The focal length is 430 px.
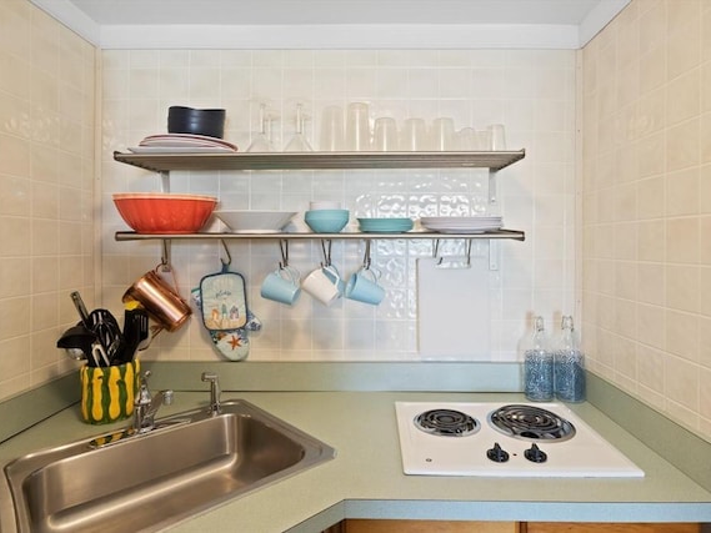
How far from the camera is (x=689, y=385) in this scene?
97 centimetres

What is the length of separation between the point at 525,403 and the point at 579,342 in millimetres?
311

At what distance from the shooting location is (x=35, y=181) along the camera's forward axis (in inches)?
50.6

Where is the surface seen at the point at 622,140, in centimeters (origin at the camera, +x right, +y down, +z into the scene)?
(78, -37, 123)

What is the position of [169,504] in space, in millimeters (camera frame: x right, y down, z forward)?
(-492, 633, 1161)

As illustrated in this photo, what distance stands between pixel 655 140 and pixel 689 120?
122mm

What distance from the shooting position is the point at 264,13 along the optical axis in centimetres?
143

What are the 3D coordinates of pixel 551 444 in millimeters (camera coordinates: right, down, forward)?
(506, 460, 1091)

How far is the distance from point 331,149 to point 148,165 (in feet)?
1.98

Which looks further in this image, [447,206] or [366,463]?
[447,206]

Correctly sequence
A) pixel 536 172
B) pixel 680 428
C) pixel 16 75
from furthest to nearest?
pixel 536 172, pixel 16 75, pixel 680 428

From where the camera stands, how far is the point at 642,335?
3.75 ft

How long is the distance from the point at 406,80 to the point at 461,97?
203mm

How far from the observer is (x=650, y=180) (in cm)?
111

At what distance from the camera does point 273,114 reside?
1.50 meters

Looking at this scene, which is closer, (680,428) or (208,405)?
(680,428)

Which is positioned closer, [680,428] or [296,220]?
[680,428]

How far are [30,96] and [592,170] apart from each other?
68.0 inches

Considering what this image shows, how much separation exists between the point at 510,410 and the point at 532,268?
0.50m

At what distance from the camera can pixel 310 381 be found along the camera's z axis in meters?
1.51

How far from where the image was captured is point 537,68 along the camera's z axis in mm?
1486

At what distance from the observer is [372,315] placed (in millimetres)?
1527

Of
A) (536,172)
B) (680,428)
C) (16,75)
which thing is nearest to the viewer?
(680,428)
